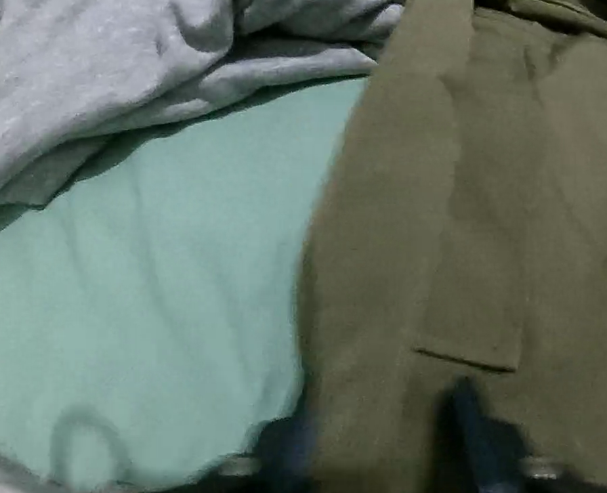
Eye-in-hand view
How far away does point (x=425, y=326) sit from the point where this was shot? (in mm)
Somewhere near 134mm.
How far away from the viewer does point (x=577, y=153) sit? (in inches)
Around 7.3in.
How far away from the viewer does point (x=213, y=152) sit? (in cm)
It's roughly 19.8cm from the lens.
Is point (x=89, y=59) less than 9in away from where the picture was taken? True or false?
True.
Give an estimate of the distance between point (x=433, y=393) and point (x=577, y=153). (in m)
Around 0.158m.
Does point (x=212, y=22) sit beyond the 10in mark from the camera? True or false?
False.
